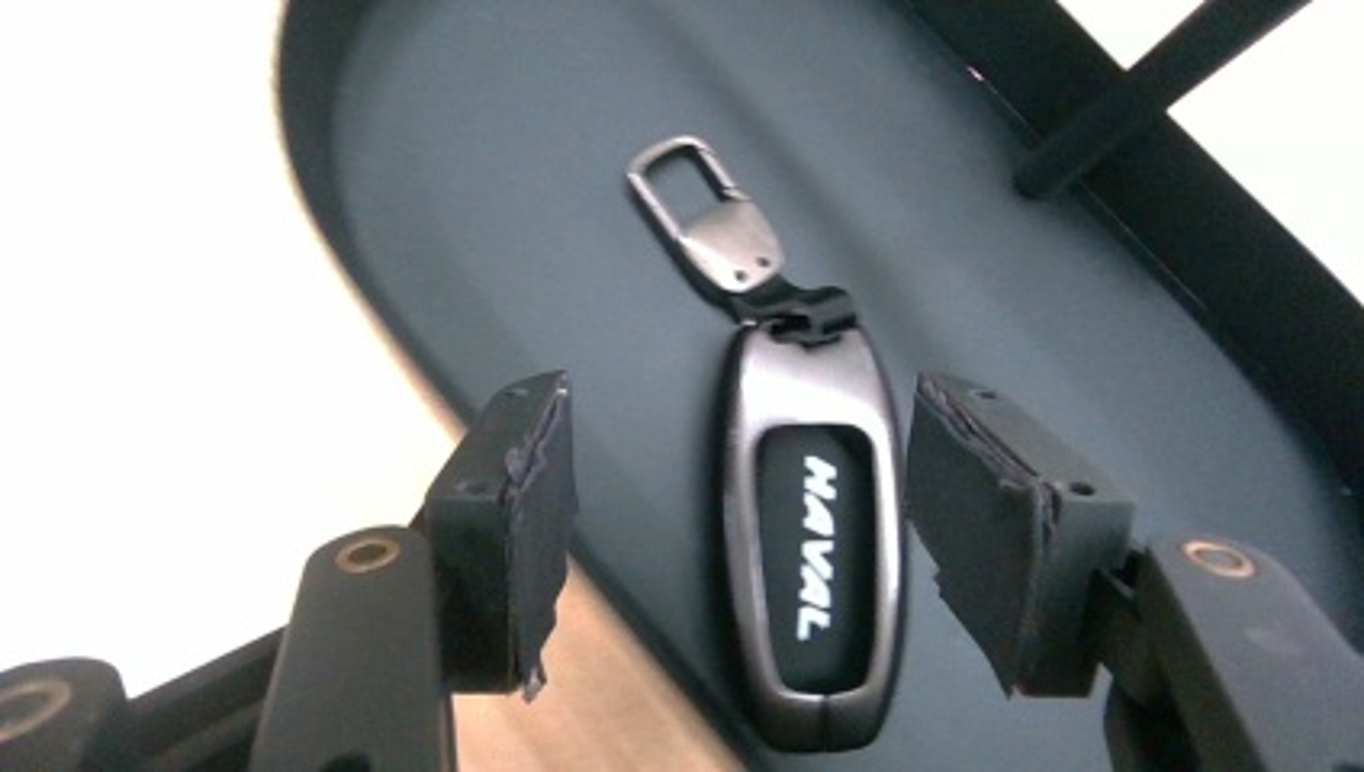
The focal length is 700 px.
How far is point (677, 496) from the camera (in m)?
0.16
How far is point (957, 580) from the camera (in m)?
0.09
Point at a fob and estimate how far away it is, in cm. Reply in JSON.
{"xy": [815, 532], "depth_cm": 14.1}
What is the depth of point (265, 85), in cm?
17.1
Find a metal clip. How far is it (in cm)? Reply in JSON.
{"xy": [725, 246], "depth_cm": 16.8}
